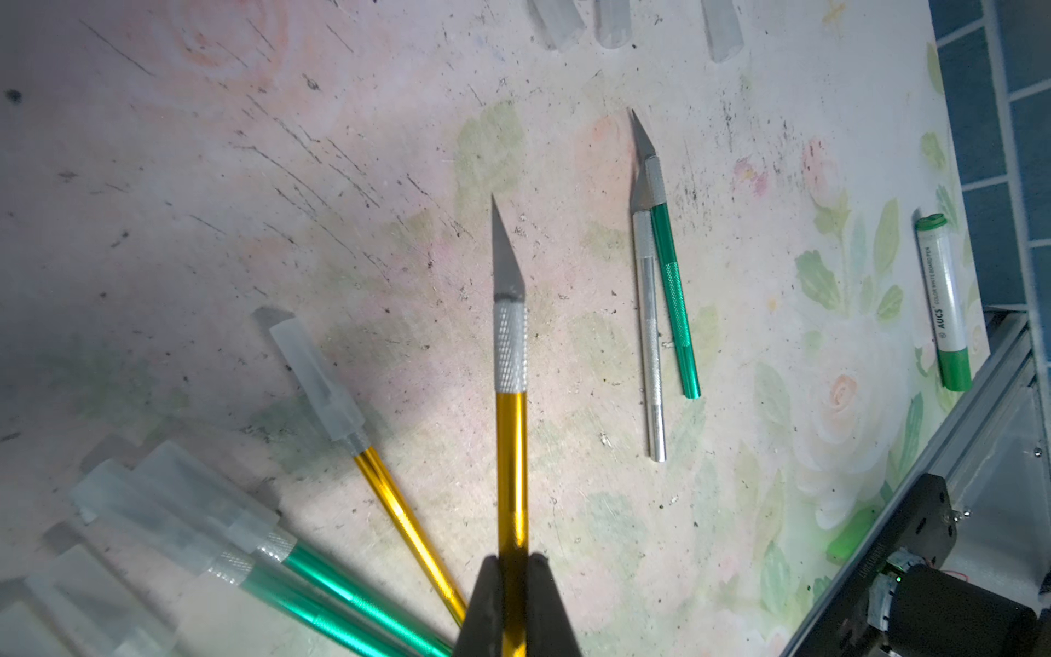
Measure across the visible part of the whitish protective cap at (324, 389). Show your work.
Real size ≈ 4.7 cm
Endpoints: (283, 321), (361, 451)
Apparent size = √((361 − 283)² + (451 − 321)²) = 152 px
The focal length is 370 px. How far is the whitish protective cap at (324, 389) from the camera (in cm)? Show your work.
Distance = focal length × real size / apparent size = 370 × 4.7 / 152 = 11.4 cm
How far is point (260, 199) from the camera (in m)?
0.117
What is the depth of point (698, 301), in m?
0.193
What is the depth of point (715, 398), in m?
0.202
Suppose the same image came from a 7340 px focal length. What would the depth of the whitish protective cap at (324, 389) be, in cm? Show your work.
Distance = focal length × real size / apparent size = 7340 × 4.7 / 152 = 227.0 cm
